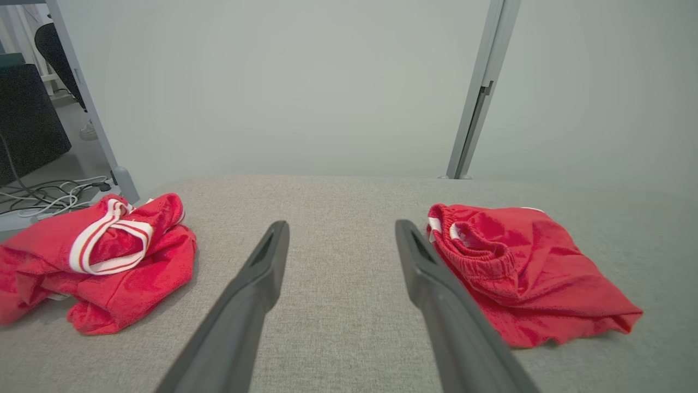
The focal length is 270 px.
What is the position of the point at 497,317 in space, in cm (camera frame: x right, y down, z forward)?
(12.6, 9.1, 22.3)

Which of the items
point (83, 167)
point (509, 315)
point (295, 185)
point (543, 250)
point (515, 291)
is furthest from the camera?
point (83, 167)

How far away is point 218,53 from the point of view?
24.40 inches

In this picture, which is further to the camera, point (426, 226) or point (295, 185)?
point (295, 185)

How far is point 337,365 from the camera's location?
20.4 cm

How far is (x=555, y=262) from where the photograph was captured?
0.776 ft

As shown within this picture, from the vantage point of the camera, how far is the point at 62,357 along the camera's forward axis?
0.20m

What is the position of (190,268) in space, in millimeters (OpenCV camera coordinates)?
(-151, 56, 255)

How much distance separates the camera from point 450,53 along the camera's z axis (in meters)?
0.62

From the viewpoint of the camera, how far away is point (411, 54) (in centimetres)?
62.5

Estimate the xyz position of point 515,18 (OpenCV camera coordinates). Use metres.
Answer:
(0.383, -0.437, 0.588)

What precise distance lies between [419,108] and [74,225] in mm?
692

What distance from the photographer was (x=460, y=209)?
0.31m

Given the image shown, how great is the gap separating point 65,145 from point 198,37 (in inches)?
58.65

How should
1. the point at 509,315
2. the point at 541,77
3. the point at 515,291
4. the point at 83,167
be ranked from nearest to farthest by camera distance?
1. the point at 515,291
2. the point at 509,315
3. the point at 541,77
4. the point at 83,167

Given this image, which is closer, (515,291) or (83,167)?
(515,291)

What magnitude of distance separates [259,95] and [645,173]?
1182 millimetres

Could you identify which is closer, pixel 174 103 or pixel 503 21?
pixel 503 21

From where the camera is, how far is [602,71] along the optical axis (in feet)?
2.10

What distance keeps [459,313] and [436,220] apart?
25.2 centimetres

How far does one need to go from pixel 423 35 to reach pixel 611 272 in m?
0.58

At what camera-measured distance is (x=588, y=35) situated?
59.7 cm

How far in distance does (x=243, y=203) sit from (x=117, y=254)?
0.561 ft
